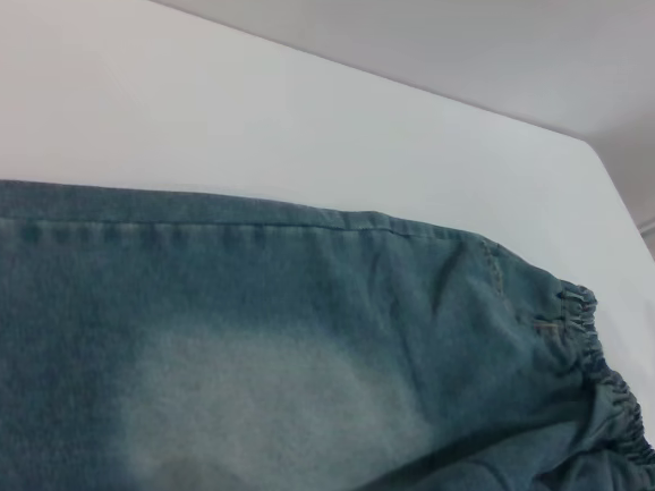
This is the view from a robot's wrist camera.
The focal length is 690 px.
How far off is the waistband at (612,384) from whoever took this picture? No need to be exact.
about 52 cm

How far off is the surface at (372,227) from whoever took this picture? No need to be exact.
about 43 cm

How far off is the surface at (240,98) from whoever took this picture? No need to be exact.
about 41 cm

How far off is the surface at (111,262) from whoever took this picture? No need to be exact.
about 29 cm

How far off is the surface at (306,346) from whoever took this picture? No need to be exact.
about 35 cm

